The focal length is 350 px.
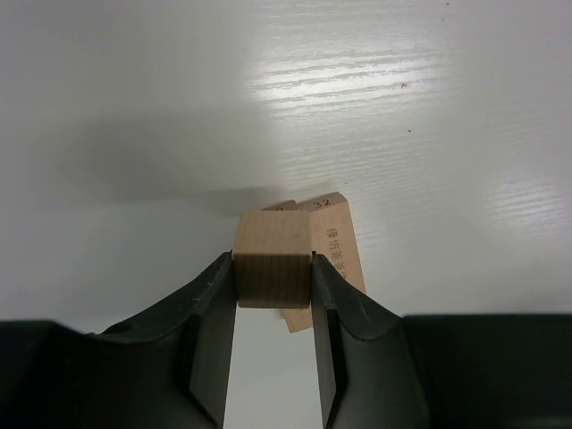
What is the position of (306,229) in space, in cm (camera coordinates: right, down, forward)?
(0.7, 0.6, 14.0)

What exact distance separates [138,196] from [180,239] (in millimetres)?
31

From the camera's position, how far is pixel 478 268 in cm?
22.5

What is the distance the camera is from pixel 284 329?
219mm

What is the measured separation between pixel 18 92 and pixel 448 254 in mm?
237

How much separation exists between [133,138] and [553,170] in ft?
0.77

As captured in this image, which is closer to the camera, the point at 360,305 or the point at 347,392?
the point at 347,392

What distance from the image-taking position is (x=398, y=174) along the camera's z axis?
19.0cm

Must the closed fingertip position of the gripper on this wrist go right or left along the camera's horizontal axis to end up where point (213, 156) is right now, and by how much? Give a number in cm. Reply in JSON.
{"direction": "left", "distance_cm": 3.0}

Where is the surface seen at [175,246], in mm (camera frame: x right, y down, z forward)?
(-60, 17, 186)

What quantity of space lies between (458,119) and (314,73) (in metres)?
0.08

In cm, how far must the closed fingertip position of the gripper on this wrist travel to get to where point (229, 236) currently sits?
4.7

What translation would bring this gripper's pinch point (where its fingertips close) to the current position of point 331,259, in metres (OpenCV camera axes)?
(0.029, 0.006, 0.041)

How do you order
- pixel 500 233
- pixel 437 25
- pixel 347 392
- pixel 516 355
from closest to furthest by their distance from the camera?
pixel 516 355
pixel 347 392
pixel 437 25
pixel 500 233

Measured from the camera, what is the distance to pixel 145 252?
18.4 centimetres

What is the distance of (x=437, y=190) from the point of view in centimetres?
19.8

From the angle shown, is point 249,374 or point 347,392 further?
point 249,374

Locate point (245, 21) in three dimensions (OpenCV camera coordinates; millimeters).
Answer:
(-19, -84, 150)

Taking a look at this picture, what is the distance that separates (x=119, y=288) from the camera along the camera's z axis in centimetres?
19.0

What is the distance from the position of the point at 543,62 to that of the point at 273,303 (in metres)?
0.18

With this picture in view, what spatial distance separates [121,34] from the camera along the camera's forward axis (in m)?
0.14

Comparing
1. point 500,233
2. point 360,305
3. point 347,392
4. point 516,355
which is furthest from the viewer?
point 500,233

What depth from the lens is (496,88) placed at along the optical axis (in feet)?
0.59

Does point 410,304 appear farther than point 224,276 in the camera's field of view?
Yes

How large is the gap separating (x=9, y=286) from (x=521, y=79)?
0.29 metres

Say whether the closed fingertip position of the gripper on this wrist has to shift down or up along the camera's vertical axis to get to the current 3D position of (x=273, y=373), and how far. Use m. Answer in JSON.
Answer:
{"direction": "down", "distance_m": 0.086}

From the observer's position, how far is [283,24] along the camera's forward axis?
0.15 metres
